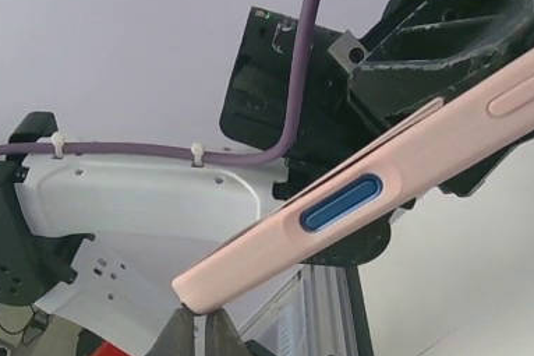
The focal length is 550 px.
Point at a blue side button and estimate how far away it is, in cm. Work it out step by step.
Position in the image: (361, 190)
Edges: (301, 226), (380, 180)
Size in the image = sqrt((380 - 301)^2 + (226 - 180)^2) = 91 px
Real size: about 1.9 cm
Distance from the camera = focal length * real size / size in the image = 550 * 1.9 / 91 = 11.5 cm
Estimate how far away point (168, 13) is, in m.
0.627
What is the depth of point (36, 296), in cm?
40.7
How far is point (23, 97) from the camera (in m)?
0.713
